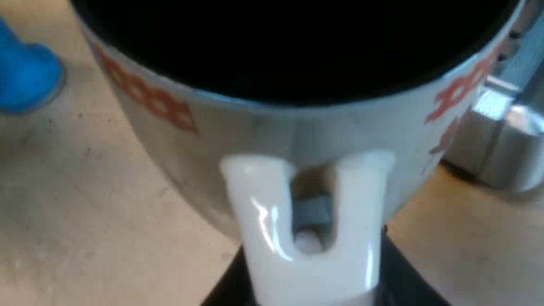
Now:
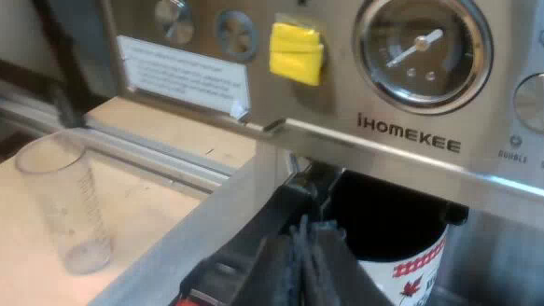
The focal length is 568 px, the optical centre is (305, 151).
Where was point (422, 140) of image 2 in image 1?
out of view
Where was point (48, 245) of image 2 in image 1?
out of view
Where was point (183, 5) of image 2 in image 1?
out of view
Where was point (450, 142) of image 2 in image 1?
out of view
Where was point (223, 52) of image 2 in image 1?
out of view
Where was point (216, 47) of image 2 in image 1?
out of view
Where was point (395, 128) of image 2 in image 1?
out of view
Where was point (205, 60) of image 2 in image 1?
out of view
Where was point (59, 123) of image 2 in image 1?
out of view
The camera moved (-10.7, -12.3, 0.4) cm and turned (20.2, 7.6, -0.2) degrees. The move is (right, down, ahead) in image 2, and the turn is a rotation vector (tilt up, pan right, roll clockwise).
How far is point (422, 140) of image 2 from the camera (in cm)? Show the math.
Match in image 1: out of view, so can't triangulate
Depth ≈ 21.2 cm
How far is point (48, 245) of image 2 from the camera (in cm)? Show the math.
Match in image 1: out of view, so can't triangulate
Depth ≈ 52.0 cm
